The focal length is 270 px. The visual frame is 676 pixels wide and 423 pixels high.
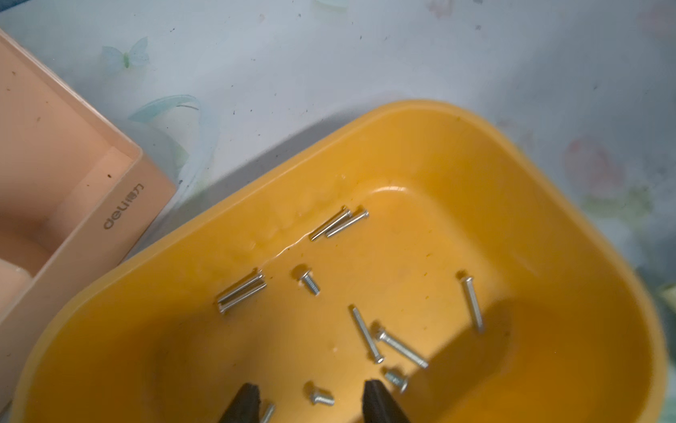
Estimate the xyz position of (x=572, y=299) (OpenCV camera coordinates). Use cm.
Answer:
(11.4, 4.1, 14.2)

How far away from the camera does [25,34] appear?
0.231 metres

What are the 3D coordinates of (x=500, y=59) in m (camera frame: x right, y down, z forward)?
(0.141, -0.124, 0.262)

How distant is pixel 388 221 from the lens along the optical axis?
19.4 centimetres

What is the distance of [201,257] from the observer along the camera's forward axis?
0.135m

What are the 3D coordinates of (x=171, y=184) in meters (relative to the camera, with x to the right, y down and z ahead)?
(-0.118, -0.018, 0.181)

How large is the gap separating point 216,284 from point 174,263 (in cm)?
3.9

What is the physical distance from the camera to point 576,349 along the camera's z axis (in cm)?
14.2

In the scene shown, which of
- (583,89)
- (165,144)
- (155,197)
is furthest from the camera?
(583,89)

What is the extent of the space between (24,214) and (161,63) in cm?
15.4

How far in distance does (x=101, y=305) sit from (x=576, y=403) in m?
0.219

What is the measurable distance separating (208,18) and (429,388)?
13.23 inches

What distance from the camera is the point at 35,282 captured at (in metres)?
0.118

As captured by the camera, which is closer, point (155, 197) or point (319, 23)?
point (155, 197)

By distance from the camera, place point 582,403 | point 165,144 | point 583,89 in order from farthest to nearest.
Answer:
point 583,89
point 165,144
point 582,403

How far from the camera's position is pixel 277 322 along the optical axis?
16.4 cm

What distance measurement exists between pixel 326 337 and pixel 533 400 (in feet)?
0.363

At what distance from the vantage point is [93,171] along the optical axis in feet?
0.597

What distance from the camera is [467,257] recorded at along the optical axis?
0.188 m

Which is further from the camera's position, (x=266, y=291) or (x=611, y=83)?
(x=611, y=83)

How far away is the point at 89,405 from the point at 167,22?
0.291m

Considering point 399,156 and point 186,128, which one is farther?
point 186,128

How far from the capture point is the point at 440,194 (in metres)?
0.192
